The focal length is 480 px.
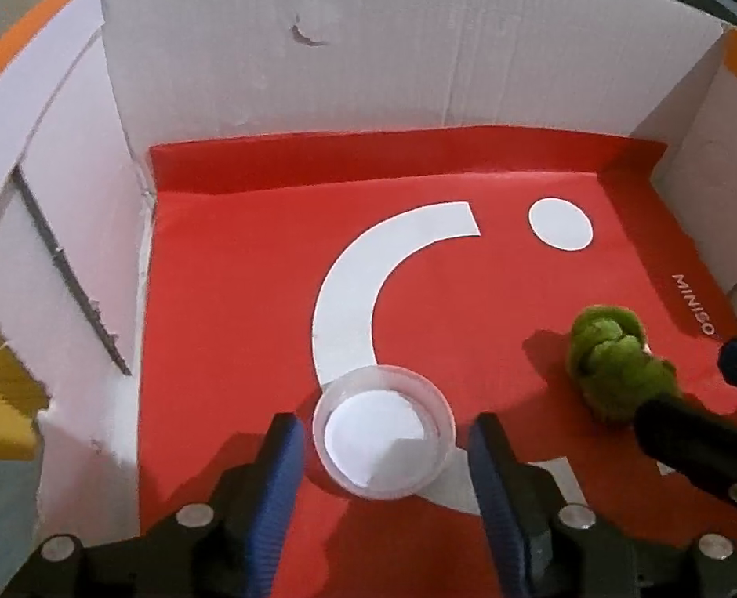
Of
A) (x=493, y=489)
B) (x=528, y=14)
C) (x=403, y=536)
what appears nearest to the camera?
(x=493, y=489)

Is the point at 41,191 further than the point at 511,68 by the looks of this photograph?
No

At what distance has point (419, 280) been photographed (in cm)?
18.3

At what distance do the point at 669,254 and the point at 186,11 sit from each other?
23.4cm

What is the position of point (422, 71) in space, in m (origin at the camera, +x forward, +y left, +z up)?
(0.177, -0.021, 0.091)

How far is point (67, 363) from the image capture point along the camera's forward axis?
4.32 inches

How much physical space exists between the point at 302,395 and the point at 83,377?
6.9cm

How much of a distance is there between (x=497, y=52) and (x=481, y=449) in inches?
6.08

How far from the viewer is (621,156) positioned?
221 mm

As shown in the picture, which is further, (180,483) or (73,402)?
(180,483)

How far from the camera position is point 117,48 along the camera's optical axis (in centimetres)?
13.7

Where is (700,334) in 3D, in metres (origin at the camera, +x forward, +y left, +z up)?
(0.176, -0.146, -0.015)

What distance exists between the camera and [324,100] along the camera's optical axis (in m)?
0.179

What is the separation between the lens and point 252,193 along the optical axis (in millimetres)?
200

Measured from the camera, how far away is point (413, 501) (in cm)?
13.2

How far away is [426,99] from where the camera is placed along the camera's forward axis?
0.187m

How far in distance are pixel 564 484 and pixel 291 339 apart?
103 millimetres

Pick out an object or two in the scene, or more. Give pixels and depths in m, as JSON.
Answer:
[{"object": "cup", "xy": [382, 442], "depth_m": 0.143}]
